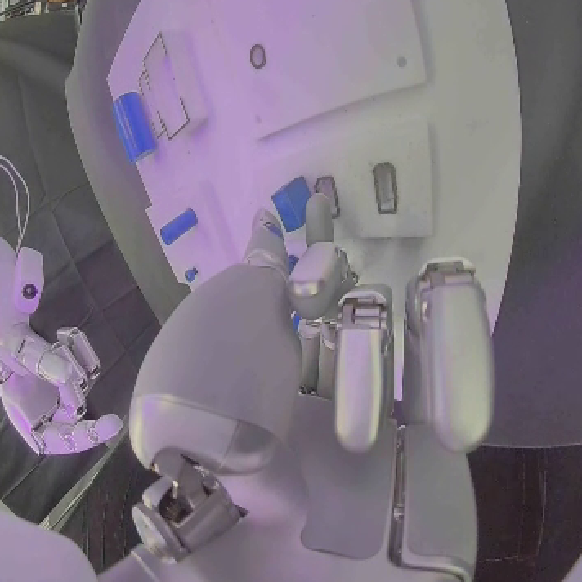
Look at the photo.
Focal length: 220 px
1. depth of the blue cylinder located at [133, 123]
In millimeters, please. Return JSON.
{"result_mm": 170}
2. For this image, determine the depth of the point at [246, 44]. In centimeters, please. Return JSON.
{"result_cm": 10.2}
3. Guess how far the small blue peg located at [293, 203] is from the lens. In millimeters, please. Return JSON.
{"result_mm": 124}
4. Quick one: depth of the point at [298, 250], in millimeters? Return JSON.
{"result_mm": 180}
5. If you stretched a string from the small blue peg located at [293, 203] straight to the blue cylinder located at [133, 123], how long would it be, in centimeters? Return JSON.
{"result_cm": 20.0}
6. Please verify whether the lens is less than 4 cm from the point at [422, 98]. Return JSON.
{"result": false}
